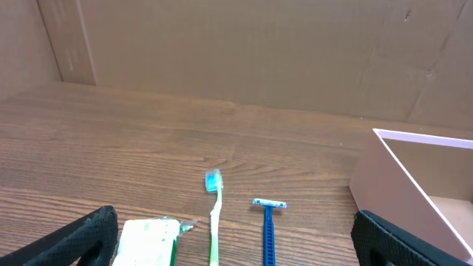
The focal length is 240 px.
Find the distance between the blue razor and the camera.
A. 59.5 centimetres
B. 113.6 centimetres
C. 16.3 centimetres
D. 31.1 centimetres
D
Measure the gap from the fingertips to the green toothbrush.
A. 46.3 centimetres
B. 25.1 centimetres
B
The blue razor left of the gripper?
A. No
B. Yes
A
